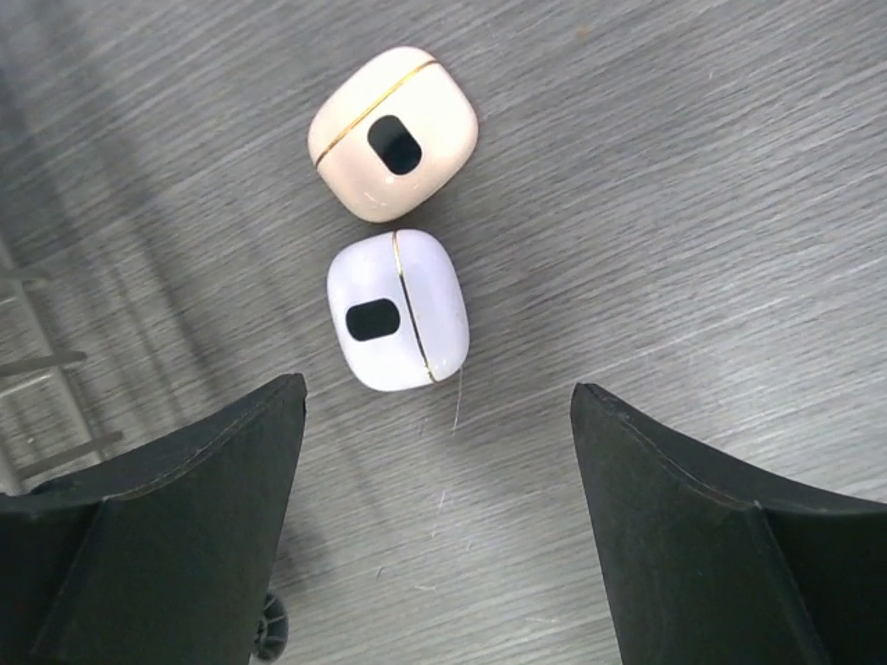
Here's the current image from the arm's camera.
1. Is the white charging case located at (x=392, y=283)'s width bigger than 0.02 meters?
yep
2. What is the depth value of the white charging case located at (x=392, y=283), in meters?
about 0.176 meters
